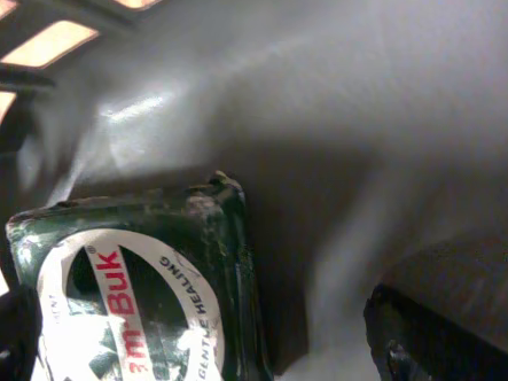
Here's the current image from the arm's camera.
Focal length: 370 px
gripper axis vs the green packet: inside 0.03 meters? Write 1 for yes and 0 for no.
1

